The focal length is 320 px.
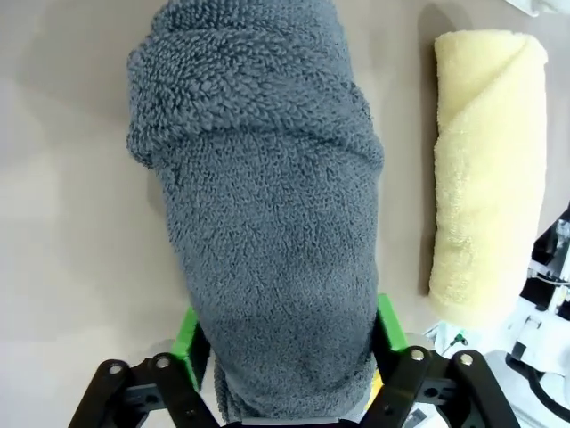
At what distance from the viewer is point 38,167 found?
105 millimetres

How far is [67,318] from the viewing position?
126mm

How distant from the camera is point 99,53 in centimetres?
10.4

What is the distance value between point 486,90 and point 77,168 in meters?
0.21

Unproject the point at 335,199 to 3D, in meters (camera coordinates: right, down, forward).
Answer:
(0.014, -0.006, 0.088)

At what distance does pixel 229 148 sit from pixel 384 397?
7.8 centimetres

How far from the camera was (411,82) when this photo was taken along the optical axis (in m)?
0.18

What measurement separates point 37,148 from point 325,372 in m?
0.14

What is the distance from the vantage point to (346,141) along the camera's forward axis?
0.277 feet

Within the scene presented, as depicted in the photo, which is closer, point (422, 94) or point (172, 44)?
point (172, 44)

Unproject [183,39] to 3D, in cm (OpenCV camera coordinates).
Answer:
(-2.6, -4.6, 7.1)

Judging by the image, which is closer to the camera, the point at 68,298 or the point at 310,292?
the point at 310,292

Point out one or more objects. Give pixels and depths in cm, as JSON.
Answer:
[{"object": "yellow towel", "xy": [485, 170], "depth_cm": 16.7}, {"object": "table", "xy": [62, 224], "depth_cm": 11.6}, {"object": "grey towel", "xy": [268, 197], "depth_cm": 8.3}]

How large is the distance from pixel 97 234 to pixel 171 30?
0.306 feet

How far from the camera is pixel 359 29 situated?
0.514 feet

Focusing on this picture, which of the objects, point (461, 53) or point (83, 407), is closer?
point (83, 407)

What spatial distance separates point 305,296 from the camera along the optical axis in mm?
93

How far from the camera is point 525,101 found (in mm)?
142
